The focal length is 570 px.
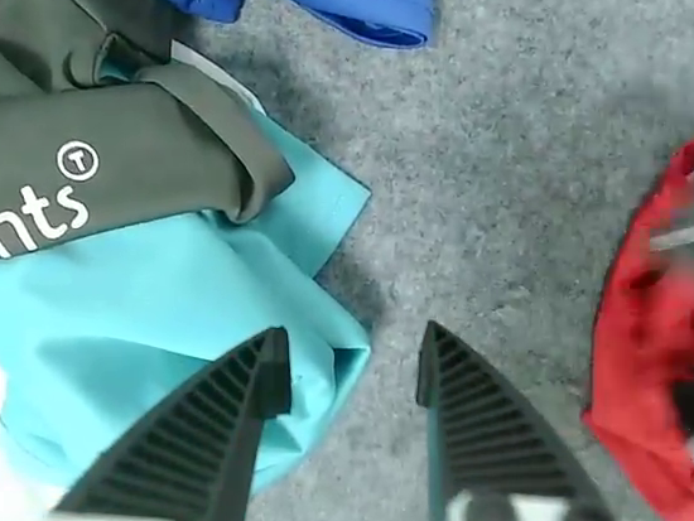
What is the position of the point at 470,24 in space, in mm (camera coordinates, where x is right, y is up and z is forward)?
(56, 108, 262)

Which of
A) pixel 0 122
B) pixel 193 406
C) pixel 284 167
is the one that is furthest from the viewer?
pixel 284 167

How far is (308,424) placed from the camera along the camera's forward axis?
22.9 cm

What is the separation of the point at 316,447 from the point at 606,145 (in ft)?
0.64

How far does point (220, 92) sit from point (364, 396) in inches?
6.04

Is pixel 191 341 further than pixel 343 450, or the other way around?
pixel 343 450

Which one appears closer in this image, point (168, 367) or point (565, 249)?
point (168, 367)

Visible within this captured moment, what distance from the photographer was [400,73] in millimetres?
262

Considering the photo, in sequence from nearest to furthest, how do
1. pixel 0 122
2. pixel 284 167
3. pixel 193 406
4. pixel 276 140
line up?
pixel 193 406, pixel 0 122, pixel 284 167, pixel 276 140

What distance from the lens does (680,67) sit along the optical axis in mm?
269

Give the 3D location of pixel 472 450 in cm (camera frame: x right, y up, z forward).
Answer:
(1.9, -2.8, 8.6)

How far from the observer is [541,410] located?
278 mm

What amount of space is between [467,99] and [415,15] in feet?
0.17

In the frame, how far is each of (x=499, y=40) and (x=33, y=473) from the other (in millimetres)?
271

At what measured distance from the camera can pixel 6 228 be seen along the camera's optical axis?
17.1cm

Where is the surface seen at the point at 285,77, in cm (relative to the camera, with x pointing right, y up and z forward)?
(-2.8, 8.4, 25.9)

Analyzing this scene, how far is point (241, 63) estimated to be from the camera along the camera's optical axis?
25.8cm

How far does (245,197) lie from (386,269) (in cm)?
8.8

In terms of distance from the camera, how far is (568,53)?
0.27 m

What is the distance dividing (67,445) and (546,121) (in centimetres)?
23.9

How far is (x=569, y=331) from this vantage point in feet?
0.90

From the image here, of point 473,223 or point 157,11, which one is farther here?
point 473,223

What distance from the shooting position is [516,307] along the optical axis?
0.27 metres
